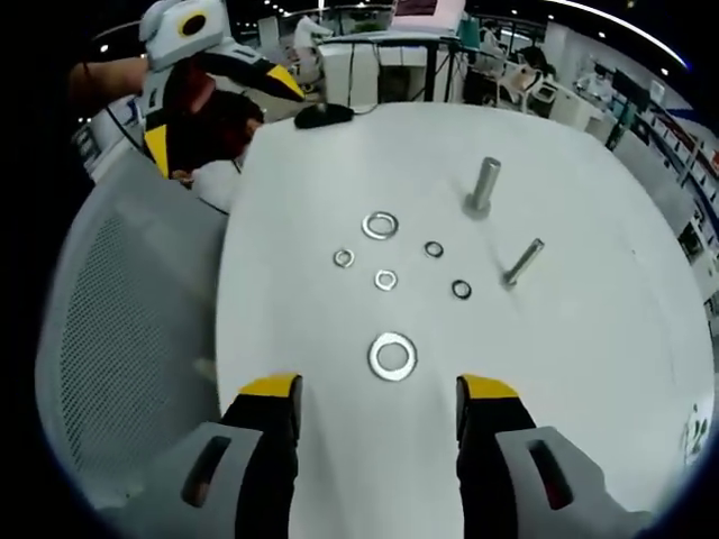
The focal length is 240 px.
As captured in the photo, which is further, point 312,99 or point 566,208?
point 312,99

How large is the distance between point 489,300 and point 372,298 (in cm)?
9.9

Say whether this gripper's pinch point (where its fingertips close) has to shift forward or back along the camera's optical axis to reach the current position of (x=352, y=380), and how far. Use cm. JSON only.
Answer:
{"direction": "forward", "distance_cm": 2.9}

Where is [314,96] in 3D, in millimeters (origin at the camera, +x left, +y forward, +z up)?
(586, 2028, 1955)

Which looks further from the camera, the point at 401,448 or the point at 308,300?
the point at 308,300

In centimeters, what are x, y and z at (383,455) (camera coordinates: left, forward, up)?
(-1.1, 12.6, -12.0)

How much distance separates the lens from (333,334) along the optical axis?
17.3 cm

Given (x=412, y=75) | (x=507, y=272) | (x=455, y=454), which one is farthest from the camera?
(x=412, y=75)

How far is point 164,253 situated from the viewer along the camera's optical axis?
0.164m

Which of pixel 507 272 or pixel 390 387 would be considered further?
pixel 507 272

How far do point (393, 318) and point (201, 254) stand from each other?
0.207m

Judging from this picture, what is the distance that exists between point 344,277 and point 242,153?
948mm

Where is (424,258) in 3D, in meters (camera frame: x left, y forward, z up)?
(-0.049, 0.205, 0.014)

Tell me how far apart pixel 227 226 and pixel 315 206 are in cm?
10.9

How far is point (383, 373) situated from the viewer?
0.157 metres

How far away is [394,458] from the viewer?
12.4 centimetres

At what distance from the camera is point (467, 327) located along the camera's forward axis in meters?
0.171

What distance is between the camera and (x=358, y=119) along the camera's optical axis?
366 mm

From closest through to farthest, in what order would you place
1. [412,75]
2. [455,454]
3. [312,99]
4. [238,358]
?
[455,454] < [238,358] < [412,75] < [312,99]

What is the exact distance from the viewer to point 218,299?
192mm

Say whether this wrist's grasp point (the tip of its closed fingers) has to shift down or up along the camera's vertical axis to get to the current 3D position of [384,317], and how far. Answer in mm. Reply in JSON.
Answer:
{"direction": "up", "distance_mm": 30}

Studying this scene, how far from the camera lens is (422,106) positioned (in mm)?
407

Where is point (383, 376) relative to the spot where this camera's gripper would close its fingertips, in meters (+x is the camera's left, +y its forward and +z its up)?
(-0.007, 0.030, -0.009)

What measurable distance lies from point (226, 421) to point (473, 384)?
9.7cm

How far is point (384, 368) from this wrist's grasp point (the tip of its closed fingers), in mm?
34

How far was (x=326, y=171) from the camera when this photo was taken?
0.279 metres

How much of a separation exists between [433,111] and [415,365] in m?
0.469
